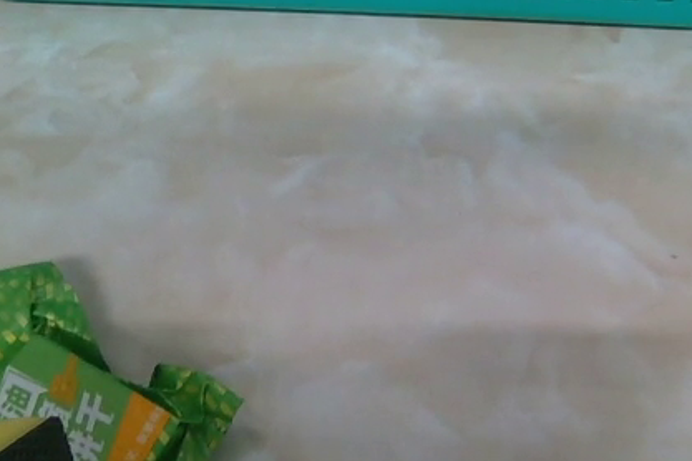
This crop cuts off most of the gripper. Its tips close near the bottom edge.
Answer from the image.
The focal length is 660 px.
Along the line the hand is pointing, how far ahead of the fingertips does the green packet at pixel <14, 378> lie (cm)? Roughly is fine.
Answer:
4 centimeters.
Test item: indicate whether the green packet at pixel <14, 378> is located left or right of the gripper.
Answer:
Left.
